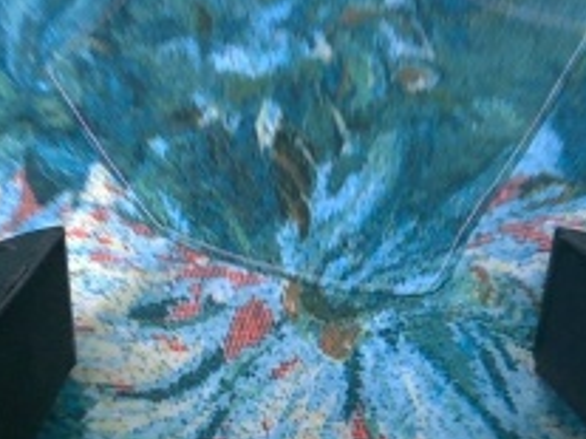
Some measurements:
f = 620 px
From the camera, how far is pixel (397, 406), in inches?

Somewhere near 4.9 in.

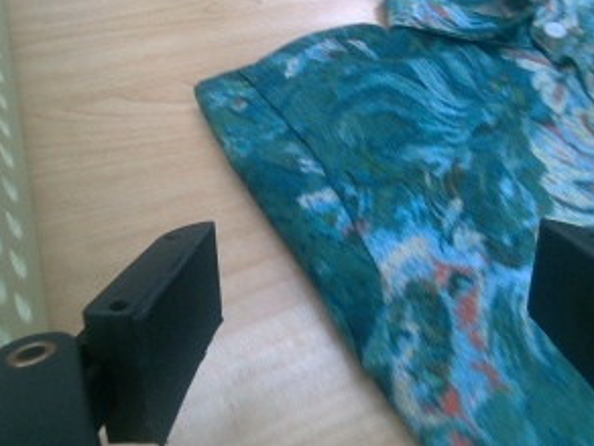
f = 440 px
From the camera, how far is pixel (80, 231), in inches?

Somewhere near 6.9 in.

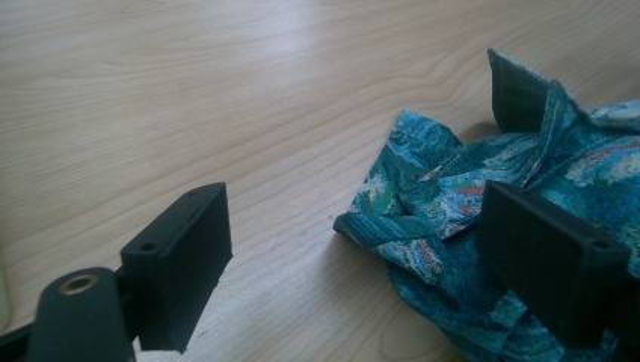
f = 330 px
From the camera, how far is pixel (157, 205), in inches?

Somewhere near 6.6 in.

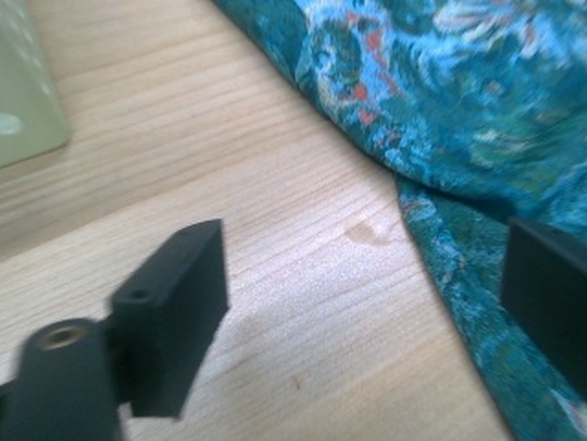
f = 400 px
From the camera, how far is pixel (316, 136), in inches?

Somewhere near 6.8 in.

